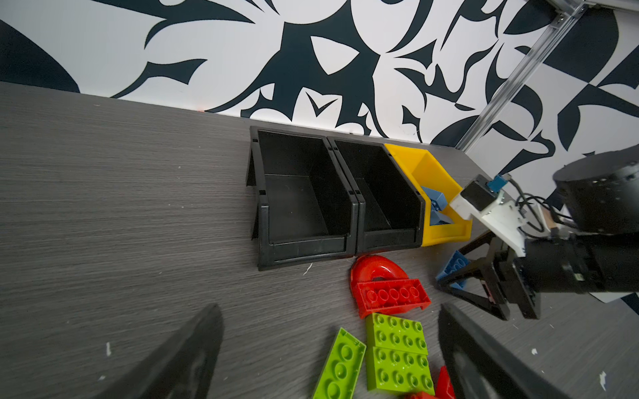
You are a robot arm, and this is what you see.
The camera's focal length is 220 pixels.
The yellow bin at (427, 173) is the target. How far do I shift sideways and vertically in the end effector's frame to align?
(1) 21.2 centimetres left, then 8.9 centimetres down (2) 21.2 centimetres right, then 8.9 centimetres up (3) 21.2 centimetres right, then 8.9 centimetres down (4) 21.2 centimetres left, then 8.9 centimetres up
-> 3
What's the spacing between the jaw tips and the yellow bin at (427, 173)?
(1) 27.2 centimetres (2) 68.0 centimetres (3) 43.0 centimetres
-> 3
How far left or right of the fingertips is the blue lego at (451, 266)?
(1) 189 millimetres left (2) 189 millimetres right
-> 2
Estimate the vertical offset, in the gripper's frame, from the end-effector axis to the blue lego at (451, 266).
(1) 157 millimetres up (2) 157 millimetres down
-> 2
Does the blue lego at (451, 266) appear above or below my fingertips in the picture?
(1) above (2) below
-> 1
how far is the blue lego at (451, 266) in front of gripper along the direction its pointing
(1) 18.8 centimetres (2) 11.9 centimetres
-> 1
